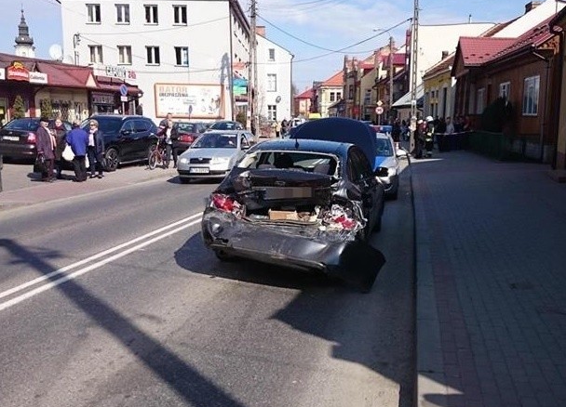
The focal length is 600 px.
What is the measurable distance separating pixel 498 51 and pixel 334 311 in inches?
1030

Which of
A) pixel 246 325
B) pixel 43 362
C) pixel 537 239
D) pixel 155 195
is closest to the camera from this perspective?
pixel 43 362

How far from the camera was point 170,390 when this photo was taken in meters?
4.12

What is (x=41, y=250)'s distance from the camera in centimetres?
837

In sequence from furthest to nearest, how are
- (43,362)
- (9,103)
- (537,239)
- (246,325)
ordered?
(9,103) > (537,239) > (246,325) > (43,362)

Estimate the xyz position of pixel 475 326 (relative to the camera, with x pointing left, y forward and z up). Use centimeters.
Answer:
(-164, 508, -105)

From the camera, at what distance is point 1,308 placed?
18.7 ft

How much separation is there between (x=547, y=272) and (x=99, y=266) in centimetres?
529

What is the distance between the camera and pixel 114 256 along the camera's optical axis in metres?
7.92

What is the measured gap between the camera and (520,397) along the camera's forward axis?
3750 mm

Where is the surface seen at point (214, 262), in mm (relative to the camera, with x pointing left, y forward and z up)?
(868, 7643, -750)

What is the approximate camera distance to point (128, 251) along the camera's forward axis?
326 inches

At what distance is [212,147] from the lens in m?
18.3

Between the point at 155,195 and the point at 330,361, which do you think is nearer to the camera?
the point at 330,361

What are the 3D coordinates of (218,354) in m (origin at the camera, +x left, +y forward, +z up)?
(0.51, 4.78, -1.20)

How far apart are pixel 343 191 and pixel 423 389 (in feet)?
10.2

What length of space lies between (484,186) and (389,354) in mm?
10802

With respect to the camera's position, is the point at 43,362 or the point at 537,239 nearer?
the point at 43,362

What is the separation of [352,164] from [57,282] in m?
3.84

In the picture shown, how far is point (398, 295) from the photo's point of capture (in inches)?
257

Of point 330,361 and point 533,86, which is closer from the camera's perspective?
point 330,361

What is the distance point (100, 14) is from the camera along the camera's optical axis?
163 ft

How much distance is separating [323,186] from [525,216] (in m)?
5.37
